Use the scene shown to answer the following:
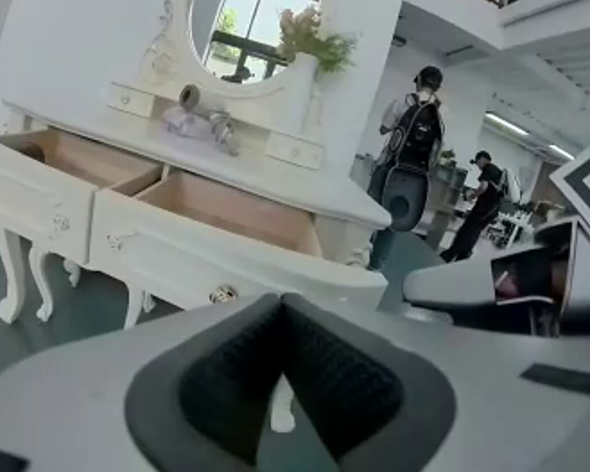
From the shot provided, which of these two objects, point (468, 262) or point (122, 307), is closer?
point (468, 262)

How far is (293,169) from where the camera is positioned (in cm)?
72.0

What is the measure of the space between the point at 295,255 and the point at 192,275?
13.0 cm

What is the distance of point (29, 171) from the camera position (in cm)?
27.5

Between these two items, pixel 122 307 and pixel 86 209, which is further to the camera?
pixel 122 307

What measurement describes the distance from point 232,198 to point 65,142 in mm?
451

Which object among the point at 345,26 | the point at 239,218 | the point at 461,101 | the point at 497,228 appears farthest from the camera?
the point at 497,228

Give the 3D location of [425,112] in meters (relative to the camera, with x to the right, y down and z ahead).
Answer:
(0.846, -0.735, 1.492)

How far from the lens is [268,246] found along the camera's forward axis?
0.35 m

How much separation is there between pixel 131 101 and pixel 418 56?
12.777 feet

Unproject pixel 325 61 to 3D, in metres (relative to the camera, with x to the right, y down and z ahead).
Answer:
(0.099, -0.507, 0.684)

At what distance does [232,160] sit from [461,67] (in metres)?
4.51

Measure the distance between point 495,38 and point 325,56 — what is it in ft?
9.91

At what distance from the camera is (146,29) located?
2.162 ft

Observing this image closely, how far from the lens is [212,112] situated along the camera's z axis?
62.3 cm

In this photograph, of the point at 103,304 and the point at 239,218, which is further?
the point at 103,304

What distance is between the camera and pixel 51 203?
293 mm

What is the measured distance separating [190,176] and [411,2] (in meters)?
2.84

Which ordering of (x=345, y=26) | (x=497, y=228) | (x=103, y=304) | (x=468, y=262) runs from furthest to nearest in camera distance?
(x=497, y=228), (x=103, y=304), (x=345, y=26), (x=468, y=262)

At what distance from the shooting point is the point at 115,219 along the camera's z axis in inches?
12.33

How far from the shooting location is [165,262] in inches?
13.08

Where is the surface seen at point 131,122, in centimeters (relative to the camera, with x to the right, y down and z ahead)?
(-43.5, -27.7, 59.6)

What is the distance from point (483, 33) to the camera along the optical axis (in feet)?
6.70
